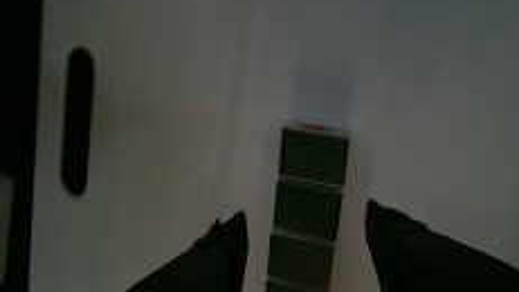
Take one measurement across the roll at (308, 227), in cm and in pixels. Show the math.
Physical size ≈ 3.4 cm
Edges: (276, 224), (336, 231)
Size in pixels = sqrt((336 - 276)^2 + (231 - 224)^2) = 60 px
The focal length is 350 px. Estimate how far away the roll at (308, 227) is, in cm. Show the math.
Distance from the camera = focal length * physical size / size in pixels = 350 * 3.4 / 60 = 19.8 cm
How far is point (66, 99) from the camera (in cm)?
22.9
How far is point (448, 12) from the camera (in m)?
0.193
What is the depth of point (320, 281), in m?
0.202
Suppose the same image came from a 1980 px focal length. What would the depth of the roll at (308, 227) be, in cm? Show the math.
Distance from the camera = focal length * physical size / size in pixels = 1980 * 3.4 / 60 = 112.2 cm
